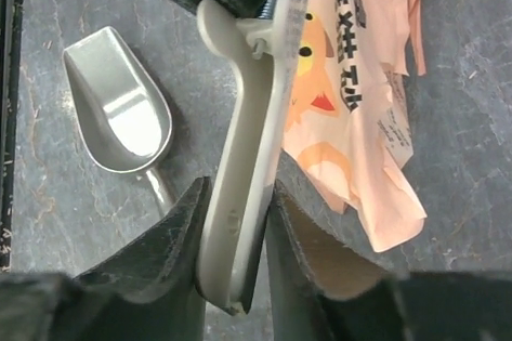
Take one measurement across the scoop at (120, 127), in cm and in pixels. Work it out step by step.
Real size ≈ 8.1 cm
Opposite edges: (86, 145), (167, 105)
Size in pixels = √((167 - 86)² + (145 - 105)²) = 90 px
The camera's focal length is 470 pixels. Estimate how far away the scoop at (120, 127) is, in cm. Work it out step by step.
Distance = focal length × real size / size in pixels = 470 × 8.1 / 90 = 42.3 cm
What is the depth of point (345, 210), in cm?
41.9
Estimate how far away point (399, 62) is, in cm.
34.2
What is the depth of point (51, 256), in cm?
43.5
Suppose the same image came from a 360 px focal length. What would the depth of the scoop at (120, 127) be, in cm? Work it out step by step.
Distance = focal length × real size / size in pixels = 360 × 8.1 / 90 = 32.4 cm
